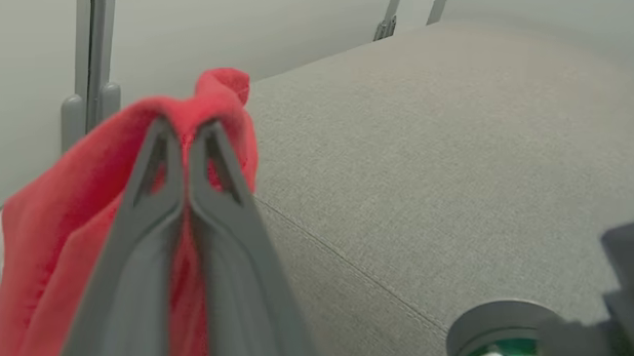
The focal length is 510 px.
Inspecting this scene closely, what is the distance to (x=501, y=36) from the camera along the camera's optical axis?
1104mm

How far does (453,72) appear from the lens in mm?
820

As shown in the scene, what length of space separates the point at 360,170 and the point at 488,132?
0.209m

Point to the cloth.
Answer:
[102,201]

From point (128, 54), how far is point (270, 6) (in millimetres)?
394

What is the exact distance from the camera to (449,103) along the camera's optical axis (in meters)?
0.710

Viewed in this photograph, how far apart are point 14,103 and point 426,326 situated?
603mm

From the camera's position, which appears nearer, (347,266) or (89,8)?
(347,266)

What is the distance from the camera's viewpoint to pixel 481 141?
63.8 cm

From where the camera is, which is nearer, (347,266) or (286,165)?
(347,266)

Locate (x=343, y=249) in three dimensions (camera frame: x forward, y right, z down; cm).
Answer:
(47.2, 2.1, 6.2)

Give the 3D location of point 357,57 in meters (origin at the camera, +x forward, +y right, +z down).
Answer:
(0.844, 0.068, -0.198)

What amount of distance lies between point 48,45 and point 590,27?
1261 mm

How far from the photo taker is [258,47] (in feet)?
3.686

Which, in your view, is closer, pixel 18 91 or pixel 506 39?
pixel 18 91

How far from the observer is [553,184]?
0.594 meters

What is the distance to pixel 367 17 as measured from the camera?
1.509 m

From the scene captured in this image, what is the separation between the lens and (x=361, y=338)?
453 millimetres
